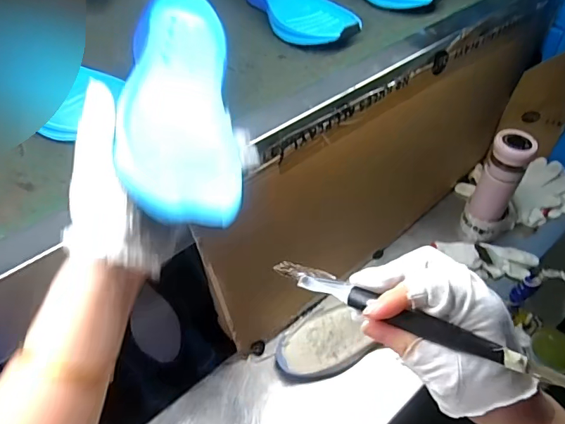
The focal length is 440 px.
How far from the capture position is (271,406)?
691mm

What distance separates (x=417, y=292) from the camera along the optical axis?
0.265 m

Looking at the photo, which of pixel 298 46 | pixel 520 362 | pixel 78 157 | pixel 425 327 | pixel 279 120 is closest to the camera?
pixel 520 362

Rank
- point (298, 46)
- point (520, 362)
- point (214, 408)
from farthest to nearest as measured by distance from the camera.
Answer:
point (214, 408), point (298, 46), point (520, 362)

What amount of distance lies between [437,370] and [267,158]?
0.906ft

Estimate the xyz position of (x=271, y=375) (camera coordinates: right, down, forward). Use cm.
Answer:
(-1.6, 25.9, 72.0)

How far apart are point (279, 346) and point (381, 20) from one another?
0.526 m

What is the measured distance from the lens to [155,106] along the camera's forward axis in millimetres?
347

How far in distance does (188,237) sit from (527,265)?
2.137 ft

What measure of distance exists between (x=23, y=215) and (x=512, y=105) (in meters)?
0.838

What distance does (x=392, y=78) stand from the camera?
0.536 metres

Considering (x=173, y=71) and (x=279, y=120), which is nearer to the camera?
(x=173, y=71)

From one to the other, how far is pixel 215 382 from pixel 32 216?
0.424 metres

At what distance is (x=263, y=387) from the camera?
0.708 meters

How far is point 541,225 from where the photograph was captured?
2.820 feet

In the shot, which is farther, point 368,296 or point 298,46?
point 298,46

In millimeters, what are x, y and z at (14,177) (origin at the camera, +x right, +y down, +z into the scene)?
(-249, -33, 427)

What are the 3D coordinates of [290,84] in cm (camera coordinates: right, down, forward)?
(1.1, -15.2, 51.1)

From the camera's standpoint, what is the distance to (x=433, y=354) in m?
0.268

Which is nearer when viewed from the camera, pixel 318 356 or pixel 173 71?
pixel 173 71

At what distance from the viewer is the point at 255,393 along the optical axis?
0.703 m

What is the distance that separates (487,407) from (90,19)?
640 mm

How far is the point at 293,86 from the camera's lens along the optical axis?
0.506 meters
